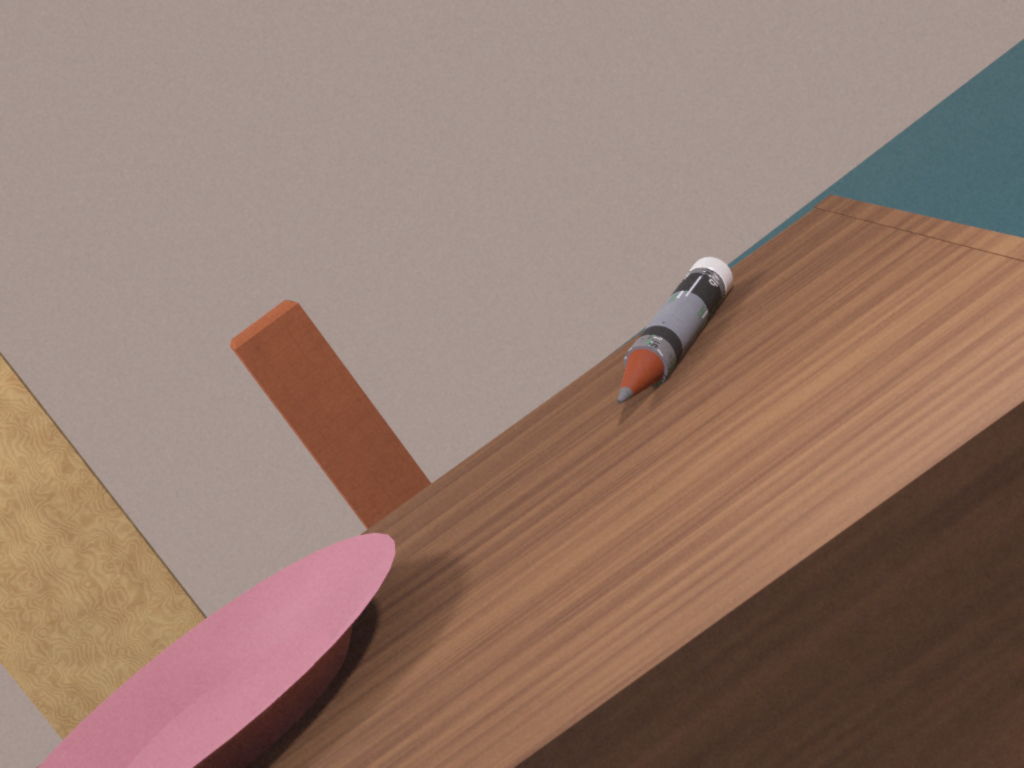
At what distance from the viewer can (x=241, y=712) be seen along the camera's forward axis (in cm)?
56.6

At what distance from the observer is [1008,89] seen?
4850 millimetres

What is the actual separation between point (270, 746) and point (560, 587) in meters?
0.10

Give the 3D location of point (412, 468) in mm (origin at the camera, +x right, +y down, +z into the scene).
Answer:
(-79, 67, 1562)

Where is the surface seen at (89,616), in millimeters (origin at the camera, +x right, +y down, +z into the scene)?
(-506, 278, 2362)

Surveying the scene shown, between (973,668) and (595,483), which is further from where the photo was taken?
(595,483)

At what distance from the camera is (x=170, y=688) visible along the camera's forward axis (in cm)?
61.8

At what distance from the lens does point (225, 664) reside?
616 millimetres

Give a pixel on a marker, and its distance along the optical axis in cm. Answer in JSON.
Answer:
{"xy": [675, 327], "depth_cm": 61.6}

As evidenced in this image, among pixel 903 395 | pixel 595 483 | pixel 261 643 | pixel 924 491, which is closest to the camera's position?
pixel 924 491

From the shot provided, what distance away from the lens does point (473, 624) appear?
0.52 metres

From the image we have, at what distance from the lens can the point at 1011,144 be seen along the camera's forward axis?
4.39m

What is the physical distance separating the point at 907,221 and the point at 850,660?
0.21 metres

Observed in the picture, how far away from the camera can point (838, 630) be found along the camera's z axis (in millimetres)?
418

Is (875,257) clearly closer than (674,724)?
No

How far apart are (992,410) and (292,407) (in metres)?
1.15

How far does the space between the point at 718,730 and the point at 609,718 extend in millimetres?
24

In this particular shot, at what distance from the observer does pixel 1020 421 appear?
415mm
